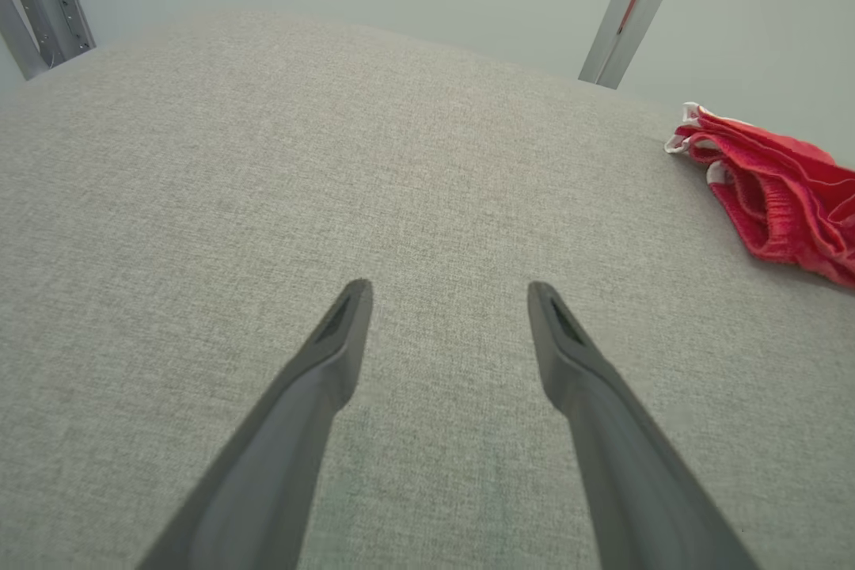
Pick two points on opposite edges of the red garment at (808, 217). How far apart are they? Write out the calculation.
True size ~ 6.0 cm
Edges: (793, 263), (830, 157)
Size in pixels = sqrt((830 - 793)**2 + (263 - 157)**2) = 112 px
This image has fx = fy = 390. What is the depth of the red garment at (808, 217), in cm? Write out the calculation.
Depth = focal length * true size / size in pixels = 390 * 6.0 / 112 = 20.9 cm
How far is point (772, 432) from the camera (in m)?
0.166
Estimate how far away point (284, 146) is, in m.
0.223
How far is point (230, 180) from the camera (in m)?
0.198
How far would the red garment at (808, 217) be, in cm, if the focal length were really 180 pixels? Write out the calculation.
Depth = focal length * true size / size in pixels = 180 * 6.0 / 112 = 9.6 cm
